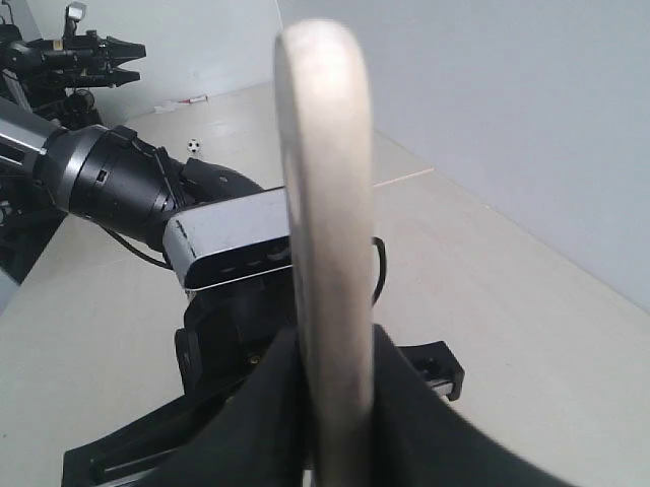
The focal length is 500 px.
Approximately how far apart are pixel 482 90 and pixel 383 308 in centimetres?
30.4

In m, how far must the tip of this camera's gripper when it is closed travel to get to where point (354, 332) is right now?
0.041

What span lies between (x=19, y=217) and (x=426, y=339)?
1031mm

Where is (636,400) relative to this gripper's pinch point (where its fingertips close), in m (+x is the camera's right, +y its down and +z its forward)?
(0.231, 0.097, 0.256)

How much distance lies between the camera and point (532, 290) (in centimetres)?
51.1

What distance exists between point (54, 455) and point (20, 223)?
846 mm

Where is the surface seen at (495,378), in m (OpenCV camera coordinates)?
(0.144, 0.129, 0.422)

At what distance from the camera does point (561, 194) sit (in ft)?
1.745

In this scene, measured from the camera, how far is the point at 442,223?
0.674 m

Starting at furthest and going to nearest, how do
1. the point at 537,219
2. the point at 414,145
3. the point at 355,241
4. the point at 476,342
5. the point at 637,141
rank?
1. the point at 414,145
2. the point at 537,219
3. the point at 476,342
4. the point at 637,141
5. the point at 355,241

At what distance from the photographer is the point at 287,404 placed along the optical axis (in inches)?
3.31

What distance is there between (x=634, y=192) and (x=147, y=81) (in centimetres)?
170.9

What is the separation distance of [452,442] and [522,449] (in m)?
0.341

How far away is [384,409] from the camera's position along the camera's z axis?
0.272 feet

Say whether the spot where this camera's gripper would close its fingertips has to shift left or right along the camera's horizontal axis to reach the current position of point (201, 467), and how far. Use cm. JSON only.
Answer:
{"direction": "left", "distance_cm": 1.7}

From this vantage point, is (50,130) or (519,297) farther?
(519,297)

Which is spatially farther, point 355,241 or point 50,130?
point 50,130

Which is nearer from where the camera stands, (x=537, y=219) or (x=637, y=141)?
(x=637, y=141)

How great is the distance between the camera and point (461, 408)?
404mm

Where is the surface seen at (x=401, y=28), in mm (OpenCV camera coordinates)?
(127, -320, 822)

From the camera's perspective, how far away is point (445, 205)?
2.360 feet

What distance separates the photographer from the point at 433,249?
623mm

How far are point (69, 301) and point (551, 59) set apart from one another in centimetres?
68.7

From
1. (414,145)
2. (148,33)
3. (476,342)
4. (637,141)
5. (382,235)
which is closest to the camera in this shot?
(637,141)

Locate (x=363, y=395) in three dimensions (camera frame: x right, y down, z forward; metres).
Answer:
(0.007, 0.030, 0.087)

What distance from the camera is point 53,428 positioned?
495 mm

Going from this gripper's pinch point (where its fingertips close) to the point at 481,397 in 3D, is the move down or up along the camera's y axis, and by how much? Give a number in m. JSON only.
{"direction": "down", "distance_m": 0.107}
